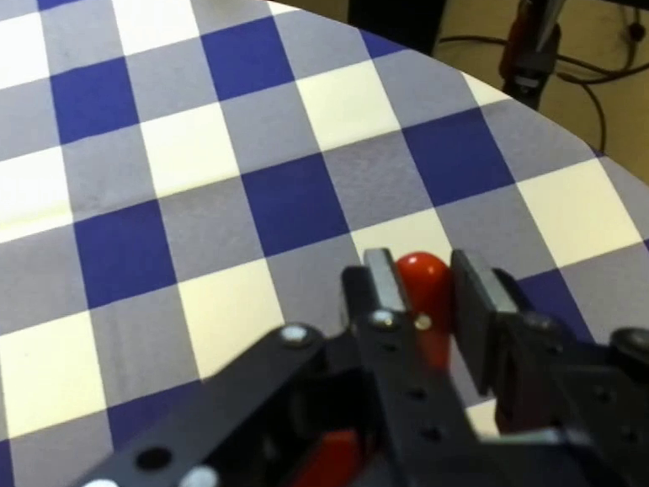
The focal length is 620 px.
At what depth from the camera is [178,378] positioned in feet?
0.864

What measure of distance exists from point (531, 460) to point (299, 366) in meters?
0.040

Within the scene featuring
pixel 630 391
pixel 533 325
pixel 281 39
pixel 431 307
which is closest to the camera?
pixel 630 391

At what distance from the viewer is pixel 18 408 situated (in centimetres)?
26.0

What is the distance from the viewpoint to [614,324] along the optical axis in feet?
0.882

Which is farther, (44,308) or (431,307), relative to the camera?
(44,308)

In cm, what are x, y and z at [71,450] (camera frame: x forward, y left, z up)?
(25.4, 10.4, -8.5)

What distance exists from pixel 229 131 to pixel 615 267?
0.623 ft

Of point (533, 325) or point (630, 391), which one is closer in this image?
point (630, 391)

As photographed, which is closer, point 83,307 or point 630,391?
point 630,391

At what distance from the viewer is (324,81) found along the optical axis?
1.027ft

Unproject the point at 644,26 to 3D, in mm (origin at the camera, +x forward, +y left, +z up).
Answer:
(1220, -627, 427)

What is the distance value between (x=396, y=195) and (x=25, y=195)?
178 millimetres

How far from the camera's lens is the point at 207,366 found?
26.5 centimetres

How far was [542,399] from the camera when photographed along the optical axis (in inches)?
4.28

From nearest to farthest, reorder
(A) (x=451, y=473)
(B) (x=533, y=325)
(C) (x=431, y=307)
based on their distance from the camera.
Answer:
(A) (x=451, y=473)
(B) (x=533, y=325)
(C) (x=431, y=307)

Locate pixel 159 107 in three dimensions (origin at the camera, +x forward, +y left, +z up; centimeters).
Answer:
(30.9, 8.4, 6.9)

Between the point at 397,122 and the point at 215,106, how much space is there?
0.302 feet

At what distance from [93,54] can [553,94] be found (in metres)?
1.028

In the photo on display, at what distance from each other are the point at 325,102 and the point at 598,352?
211 millimetres

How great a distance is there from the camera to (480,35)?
1187 millimetres

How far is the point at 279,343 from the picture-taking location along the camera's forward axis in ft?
0.385

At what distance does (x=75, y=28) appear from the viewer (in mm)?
328
